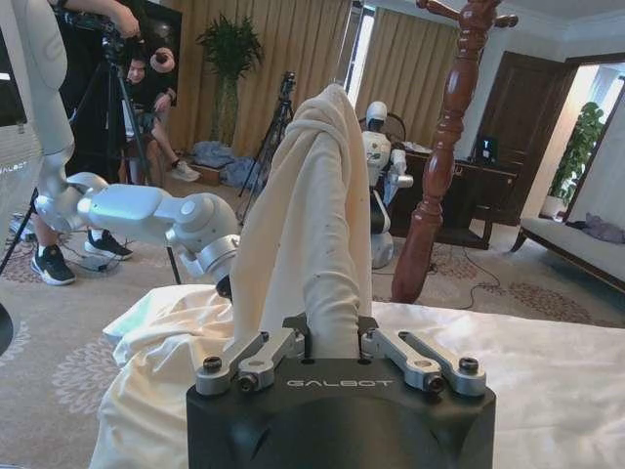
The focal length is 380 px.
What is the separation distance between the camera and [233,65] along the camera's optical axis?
437.0 cm

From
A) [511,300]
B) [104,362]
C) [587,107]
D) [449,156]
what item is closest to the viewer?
[449,156]

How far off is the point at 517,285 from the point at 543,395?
268.0 centimetres

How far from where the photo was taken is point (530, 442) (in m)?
0.640

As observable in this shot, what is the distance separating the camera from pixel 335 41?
485.5cm

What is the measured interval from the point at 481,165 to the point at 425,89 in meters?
1.992

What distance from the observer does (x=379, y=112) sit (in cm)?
282.2

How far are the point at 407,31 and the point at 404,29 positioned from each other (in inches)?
1.80

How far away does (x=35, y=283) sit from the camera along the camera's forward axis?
1.808 metres

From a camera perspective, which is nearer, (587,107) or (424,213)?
(424,213)

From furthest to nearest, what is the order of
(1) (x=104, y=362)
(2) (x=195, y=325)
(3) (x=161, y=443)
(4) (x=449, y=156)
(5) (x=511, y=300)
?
(5) (x=511, y=300) > (1) (x=104, y=362) > (4) (x=449, y=156) > (2) (x=195, y=325) > (3) (x=161, y=443)

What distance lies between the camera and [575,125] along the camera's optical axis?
186.48 inches

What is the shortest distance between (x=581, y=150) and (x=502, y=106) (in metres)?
1.175

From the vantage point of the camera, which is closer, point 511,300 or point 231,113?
point 511,300

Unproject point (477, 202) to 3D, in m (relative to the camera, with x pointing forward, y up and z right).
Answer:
(3.913, 0.345, 1.731)

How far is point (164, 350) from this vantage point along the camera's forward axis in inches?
26.24

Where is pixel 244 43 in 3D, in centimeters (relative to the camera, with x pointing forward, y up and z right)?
(431.5, 218.9, -72.4)

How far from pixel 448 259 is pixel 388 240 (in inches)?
34.19

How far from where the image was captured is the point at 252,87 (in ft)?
15.870

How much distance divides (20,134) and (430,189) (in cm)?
94.2

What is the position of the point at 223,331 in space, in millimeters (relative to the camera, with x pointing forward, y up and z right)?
(734, -183, -164)

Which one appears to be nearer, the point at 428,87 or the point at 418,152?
the point at 418,152

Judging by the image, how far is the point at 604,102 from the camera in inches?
166.30
